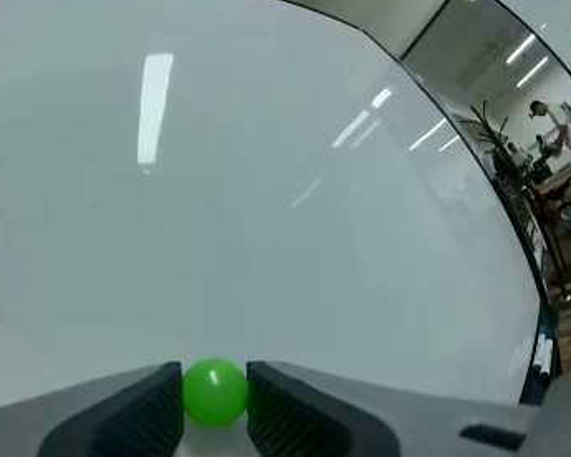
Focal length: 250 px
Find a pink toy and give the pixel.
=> I don't see any pink toy in this image.
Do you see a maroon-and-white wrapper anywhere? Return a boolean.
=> False
How far is the point at (293, 15) from me, looking through this camera? Use cm. Use a full sentence.
=> Looking through the camera, the point at (293, 15) is about 44.6 cm away.
Find the small green ball magnet. Give the pixel, then the depth in cm.
=> (215, 393), 9.0 cm
Measure how far the point at (50, 139) and the point at (159, 45) are from each other. Use cm. Use a full sentence.
=> The distance from the point at (50, 139) to the point at (159, 45) is 16.9 cm.
